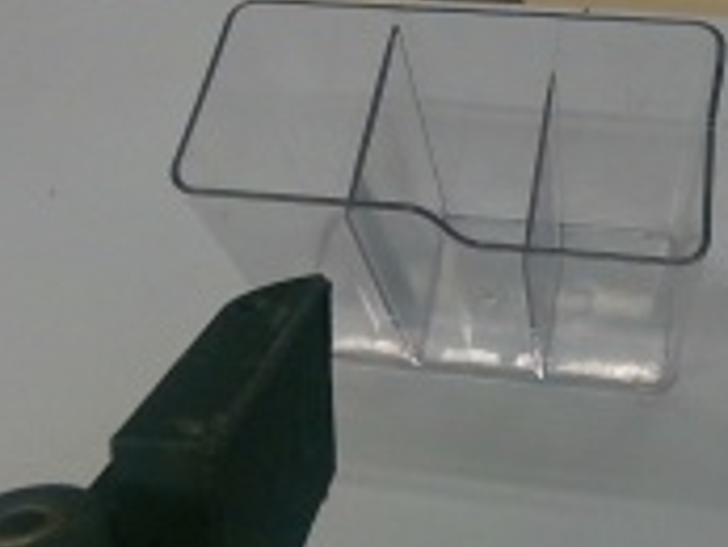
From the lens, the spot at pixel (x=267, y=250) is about 0.25 m away.
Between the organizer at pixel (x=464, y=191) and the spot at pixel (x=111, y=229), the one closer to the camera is the organizer at pixel (x=464, y=191).
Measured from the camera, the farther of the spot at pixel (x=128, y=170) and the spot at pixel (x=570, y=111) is the spot at pixel (x=128, y=170).
